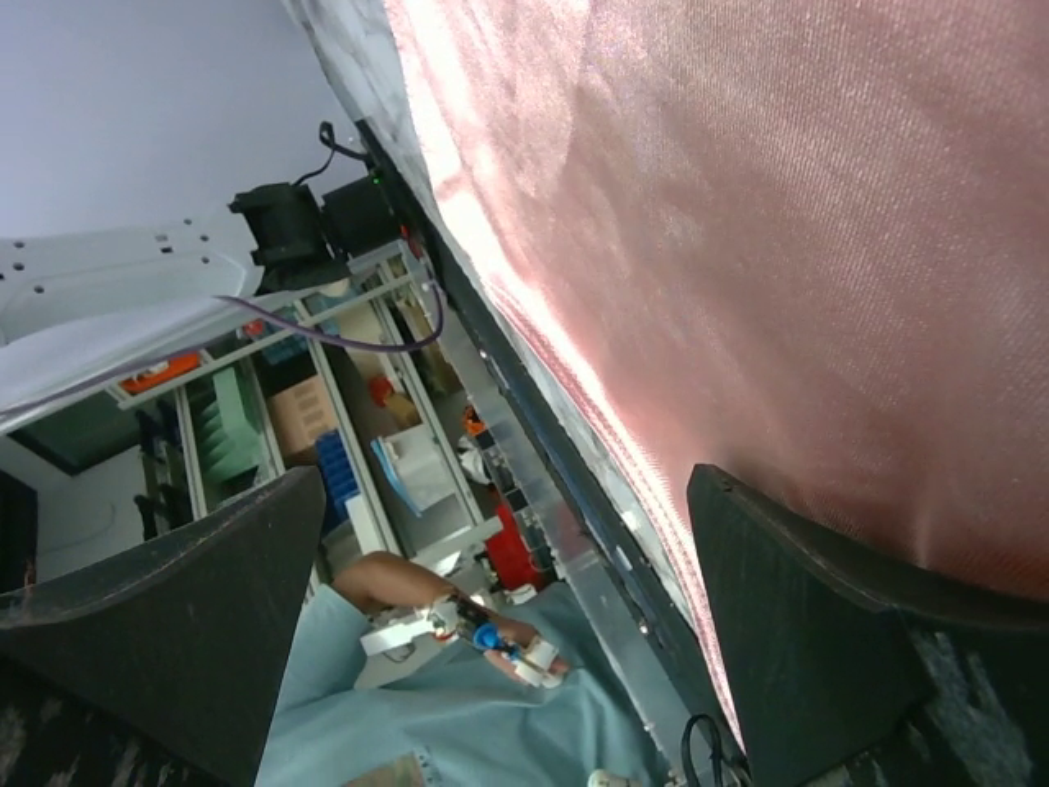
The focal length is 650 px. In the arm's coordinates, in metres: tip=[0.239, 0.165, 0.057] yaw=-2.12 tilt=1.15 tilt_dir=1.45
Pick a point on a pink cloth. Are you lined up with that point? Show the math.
Pink cloth: pixel (756, 220)
Going straight down, the gripper lands at: (678, 393)
Gap right in the picture ≈ -0.005 m (measured parallel to the ground, though from here the point appears right of the landing spot)
Gap up in the picture ≈ 0.066 m
Picture right, in the arm's axes = (cos(yaw), sin(yaw)) = (cos(-2.12), sin(-2.12)) = (-0.522, -0.853)
Picture up, in the arm's axes = (-sin(yaw), cos(yaw)) = (0.853, -0.522)
Move = gap right · picture right + gap up · picture up = -0.005 · (-0.522, -0.853) + 0.066 · (0.853, -0.522) = (0.059, -0.030) m
New position = tip + move = (0.239, 0.165) + (0.059, -0.030) = (0.298, 0.135) m
Distance to move = √(0.059² + (-0.030)²) = 0.066 m
Lined up (within 0.02 m)? 0.066 ≥ 0.02, so no
